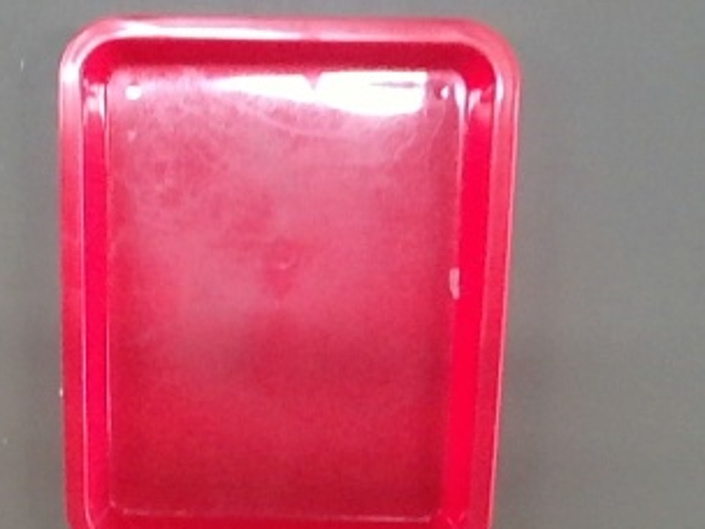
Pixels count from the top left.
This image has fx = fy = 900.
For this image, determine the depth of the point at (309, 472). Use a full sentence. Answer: The point at (309, 472) has a depth from the camera of 57.3 centimetres.
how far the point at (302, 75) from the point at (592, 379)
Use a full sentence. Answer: The point at (302, 75) and the point at (592, 379) sit about 26.2 centimetres from each other.
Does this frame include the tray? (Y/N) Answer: Y
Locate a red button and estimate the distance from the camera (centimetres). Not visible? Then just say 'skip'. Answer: skip
